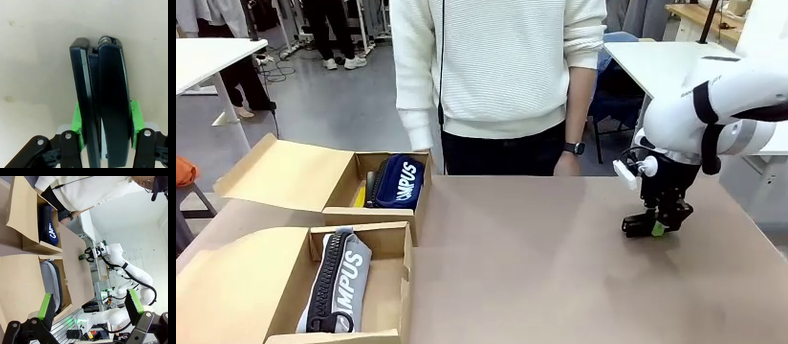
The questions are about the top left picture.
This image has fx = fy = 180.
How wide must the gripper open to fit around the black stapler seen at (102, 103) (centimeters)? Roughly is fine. 4
